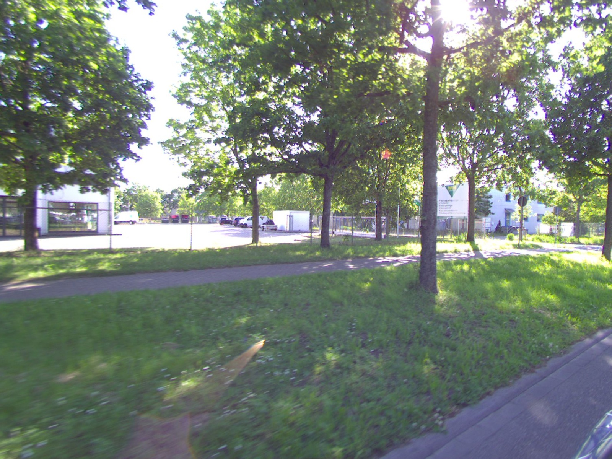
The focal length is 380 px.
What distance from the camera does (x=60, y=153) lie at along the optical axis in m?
13.1

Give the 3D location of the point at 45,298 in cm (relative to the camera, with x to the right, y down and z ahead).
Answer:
(-383, 98, 568)

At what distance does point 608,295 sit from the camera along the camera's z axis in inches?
279

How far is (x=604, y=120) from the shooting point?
13.1 m

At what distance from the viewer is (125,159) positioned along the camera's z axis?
39.8 feet

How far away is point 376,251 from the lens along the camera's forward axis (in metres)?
15.0

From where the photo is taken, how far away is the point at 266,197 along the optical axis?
65275mm

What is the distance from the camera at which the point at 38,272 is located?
26.3 feet

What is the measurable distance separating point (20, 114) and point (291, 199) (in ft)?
141

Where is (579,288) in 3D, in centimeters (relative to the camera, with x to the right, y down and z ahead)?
(572, 120, 783)

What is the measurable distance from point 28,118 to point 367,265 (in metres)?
9.99

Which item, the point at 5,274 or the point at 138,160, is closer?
the point at 5,274

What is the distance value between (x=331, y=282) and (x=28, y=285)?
5723 millimetres

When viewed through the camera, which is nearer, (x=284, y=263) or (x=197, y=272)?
(x=197, y=272)

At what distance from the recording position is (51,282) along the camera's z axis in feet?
24.5

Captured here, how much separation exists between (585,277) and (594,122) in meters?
6.62

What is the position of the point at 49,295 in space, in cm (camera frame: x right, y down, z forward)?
(-404, 101, 609)

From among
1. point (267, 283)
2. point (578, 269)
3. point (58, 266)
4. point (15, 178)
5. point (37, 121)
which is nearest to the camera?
point (267, 283)

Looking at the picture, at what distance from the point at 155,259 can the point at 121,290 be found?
449cm

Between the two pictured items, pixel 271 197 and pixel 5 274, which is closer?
pixel 5 274

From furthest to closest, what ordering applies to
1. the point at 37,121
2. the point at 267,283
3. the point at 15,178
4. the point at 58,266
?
the point at 15,178
the point at 37,121
the point at 58,266
the point at 267,283

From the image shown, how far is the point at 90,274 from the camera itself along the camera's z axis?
8.29m

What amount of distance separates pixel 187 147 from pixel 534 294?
14257mm
